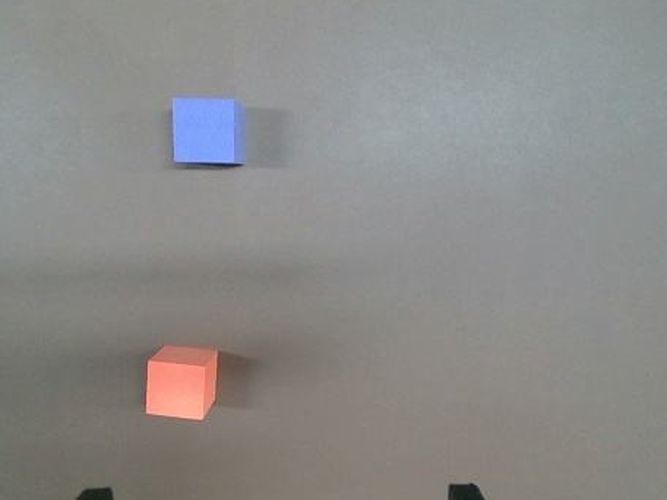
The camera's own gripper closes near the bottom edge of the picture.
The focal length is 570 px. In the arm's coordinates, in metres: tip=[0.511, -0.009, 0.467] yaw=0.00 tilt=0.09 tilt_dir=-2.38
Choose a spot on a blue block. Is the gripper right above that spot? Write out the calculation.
Blue block: at (206, 125)
Going straight down, the gripper lands at: (334, 266)
Gap right in the image ≈ -0.120 m
Gap up in the image ≈ 0.147 m
Image right, in the arm's axes = (cos(yaw), sin(yaw)) = (cos(0.00), sin(0.00)) = (1.000, 0.000)
Image up, in the arm's axes = (-sin(yaw), cos(yaw)) = (0.000, 1.000)
Move = gap right × image right + gap up × image up = -0.120 × (1.000, 0.000) + 0.147 × (0.000, 1.000) = (-0.120, 0.147) m
New position = tip + move = (0.511, -0.009) + (-0.120, 0.147) = (0.391, 0.138) m
Distance to move = √((-0.120)² + 0.147²) = 0.190 m
Lined up (within 0.02 m)? 0.190 ≥ 0.02, so no
